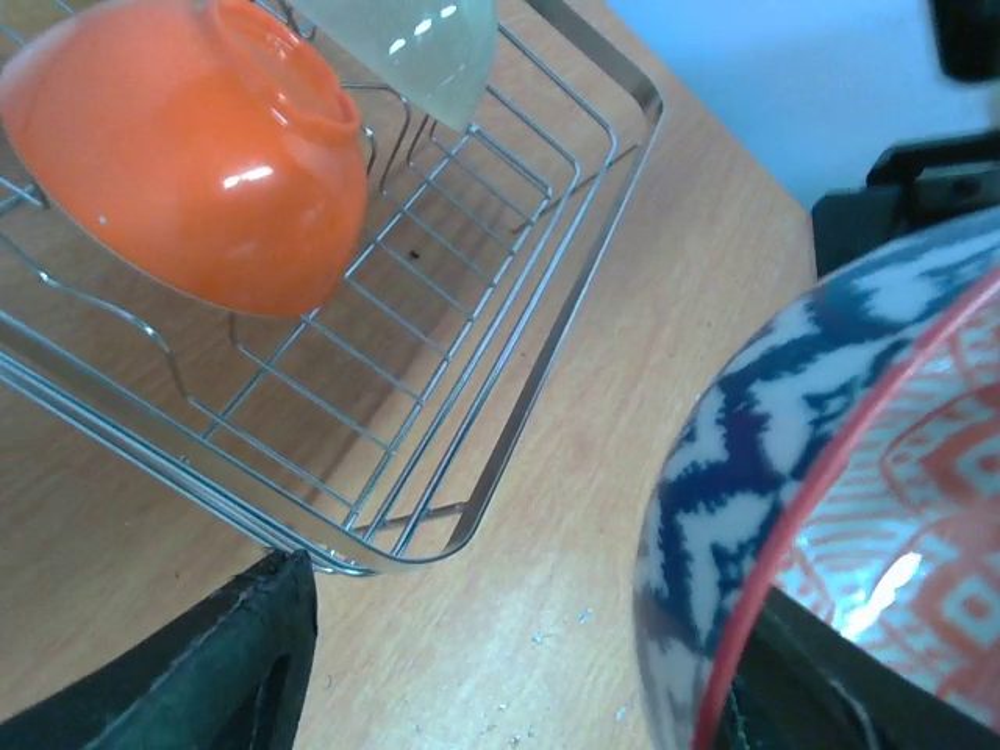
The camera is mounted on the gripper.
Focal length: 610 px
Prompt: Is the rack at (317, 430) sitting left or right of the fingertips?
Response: left

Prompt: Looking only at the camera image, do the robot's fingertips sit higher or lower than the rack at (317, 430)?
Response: lower

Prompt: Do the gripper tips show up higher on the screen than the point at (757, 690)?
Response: yes

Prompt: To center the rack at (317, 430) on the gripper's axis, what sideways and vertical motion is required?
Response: left: 8.3 centimetres; down: 7.2 centimetres

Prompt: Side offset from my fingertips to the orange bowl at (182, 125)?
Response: left: 8.8 centimetres

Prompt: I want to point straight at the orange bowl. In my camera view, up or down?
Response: up

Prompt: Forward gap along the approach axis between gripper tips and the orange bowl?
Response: about 10.7 centimetres

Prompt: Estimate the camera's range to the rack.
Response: about 27.4 centimetres

